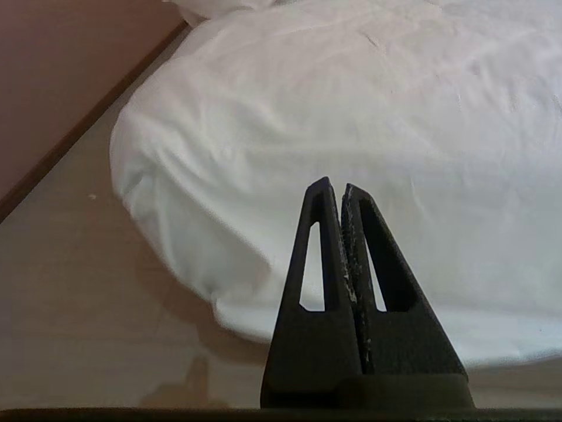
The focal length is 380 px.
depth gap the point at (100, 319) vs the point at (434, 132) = 21.3 inches.
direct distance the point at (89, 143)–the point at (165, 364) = 36.3 inches.
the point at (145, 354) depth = 32.0 inches.
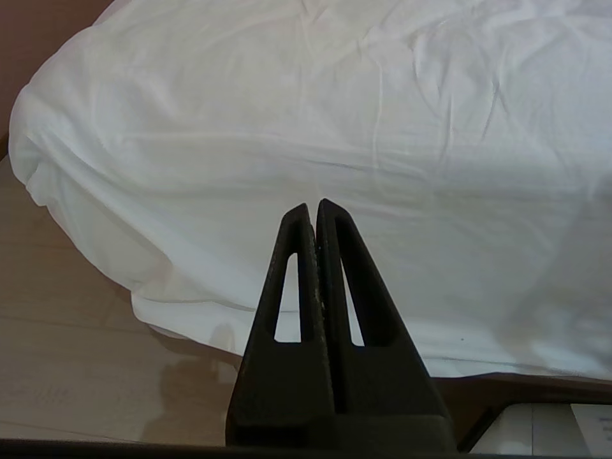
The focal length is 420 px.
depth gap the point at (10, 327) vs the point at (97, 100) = 18.6 inches.
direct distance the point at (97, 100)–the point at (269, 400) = 14.7 inches.
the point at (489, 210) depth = 13.5 inches.
